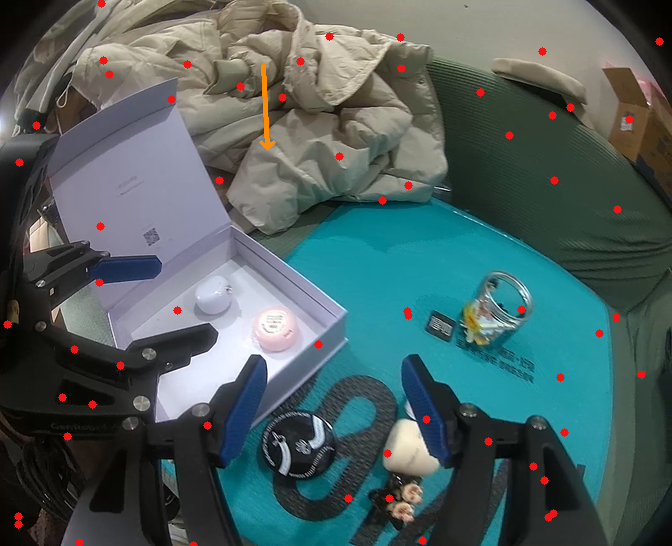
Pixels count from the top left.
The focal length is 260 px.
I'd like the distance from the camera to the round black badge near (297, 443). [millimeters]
187 mm
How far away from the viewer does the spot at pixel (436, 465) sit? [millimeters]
172 mm
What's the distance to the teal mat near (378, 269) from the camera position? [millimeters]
370 mm
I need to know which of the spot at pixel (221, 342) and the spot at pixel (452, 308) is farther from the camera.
the spot at pixel (452, 308)
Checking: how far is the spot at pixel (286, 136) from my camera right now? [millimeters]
347 mm
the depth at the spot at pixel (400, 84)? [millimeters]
378 mm
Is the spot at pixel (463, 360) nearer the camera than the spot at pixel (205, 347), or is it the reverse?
the spot at pixel (205, 347)
